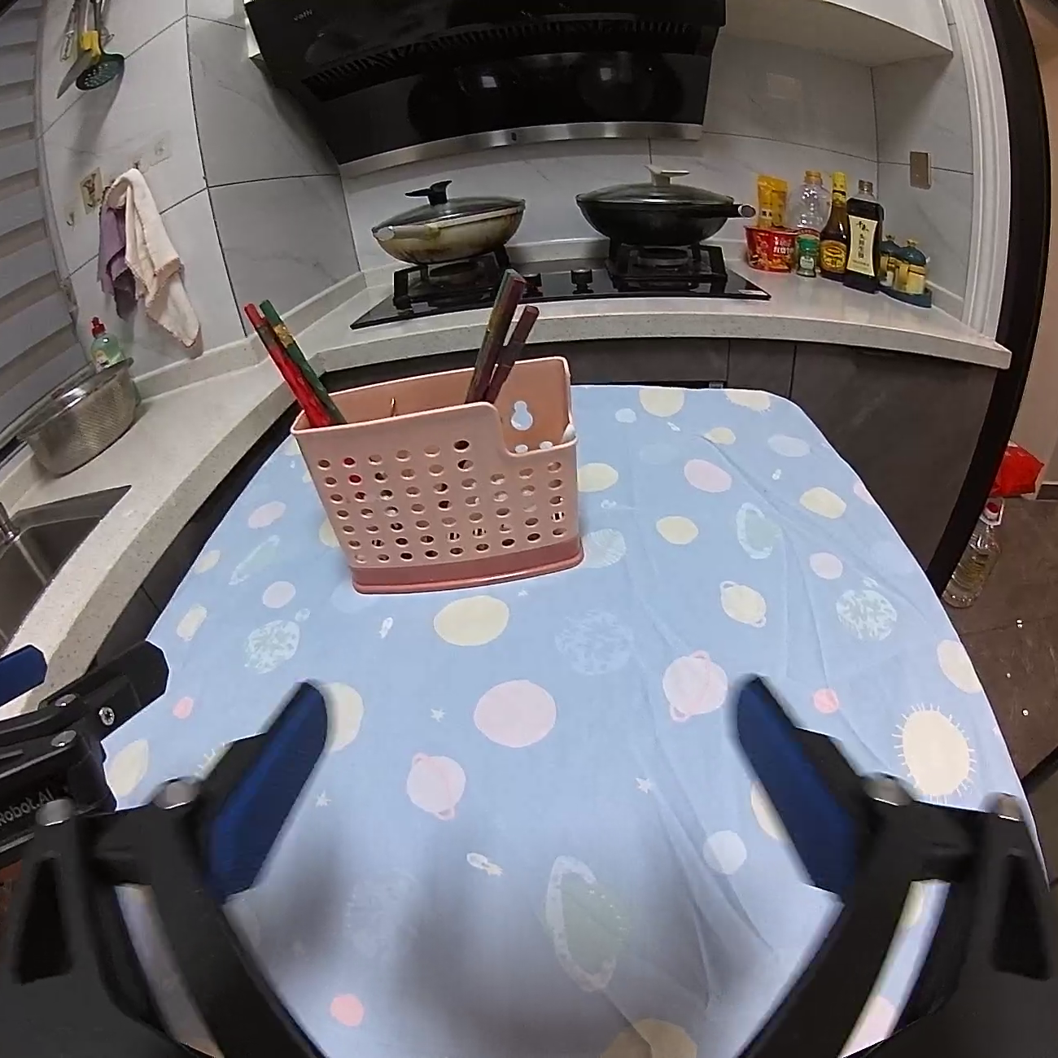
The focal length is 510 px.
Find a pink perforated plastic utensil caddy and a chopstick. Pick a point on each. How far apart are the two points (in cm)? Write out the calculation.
Pink perforated plastic utensil caddy: pixel (445, 494), depth: about 33.0 cm
Chopstick: pixel (318, 417), depth: about 32.8 cm
Gap in the image plane: about 11.0 cm
Depth gap = 33.0 - 32.8 = 0.2 cm
Total distance = sqrt(gap in the image plane^2 + depth gap^2) = sqrt(11.0^2 + 0.2^2) = 11.0 cm
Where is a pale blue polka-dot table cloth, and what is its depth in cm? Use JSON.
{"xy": [535, 850], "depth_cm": 22.7}
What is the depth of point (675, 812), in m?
0.23
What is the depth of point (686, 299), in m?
0.74
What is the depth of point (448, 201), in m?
0.84
